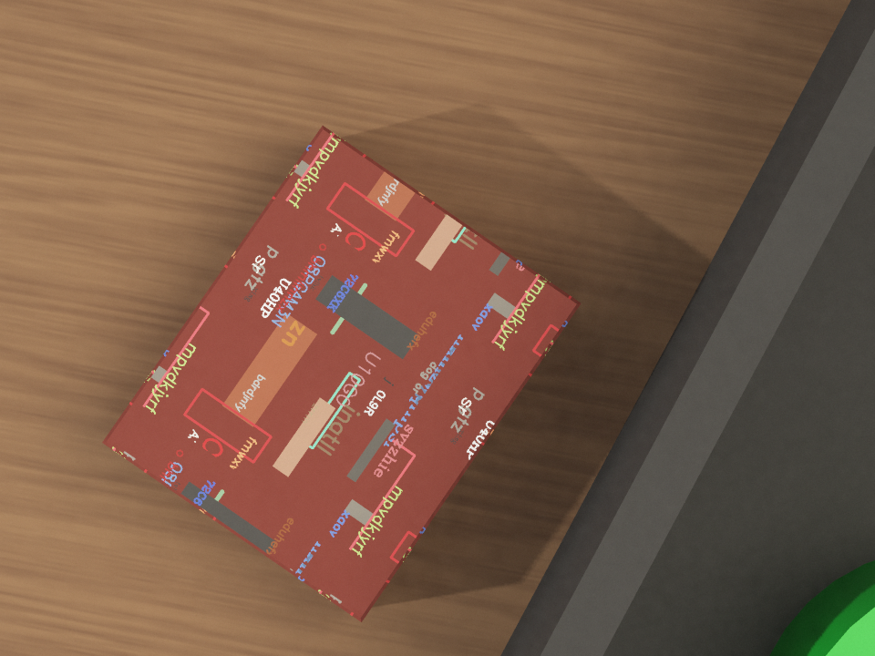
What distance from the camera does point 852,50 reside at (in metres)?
0.420

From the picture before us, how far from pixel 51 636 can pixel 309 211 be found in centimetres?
12.5

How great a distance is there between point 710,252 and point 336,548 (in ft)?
0.392

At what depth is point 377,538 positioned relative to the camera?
0.445 metres

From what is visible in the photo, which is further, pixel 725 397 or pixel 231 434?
pixel 231 434

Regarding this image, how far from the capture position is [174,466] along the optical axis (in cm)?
44.5

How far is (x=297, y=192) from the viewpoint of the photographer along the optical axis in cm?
44.7

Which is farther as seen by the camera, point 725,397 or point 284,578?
point 284,578

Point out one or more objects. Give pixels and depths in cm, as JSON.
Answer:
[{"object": "box", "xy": [342, 374], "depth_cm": 44.6}]

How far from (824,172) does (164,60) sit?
0.171m

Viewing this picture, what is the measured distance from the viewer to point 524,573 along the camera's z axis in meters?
0.473

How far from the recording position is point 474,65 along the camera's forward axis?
0.477 metres

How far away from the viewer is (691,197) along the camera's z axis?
0.476 m

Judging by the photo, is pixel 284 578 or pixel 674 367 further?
pixel 284 578

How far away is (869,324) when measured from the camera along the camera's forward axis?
18.58 inches

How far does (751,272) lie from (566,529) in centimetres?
10.2

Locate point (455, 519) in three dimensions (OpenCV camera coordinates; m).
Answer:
(0.004, 0.048, 0.473)

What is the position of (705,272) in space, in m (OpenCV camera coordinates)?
(0.067, -0.014, 0.474)
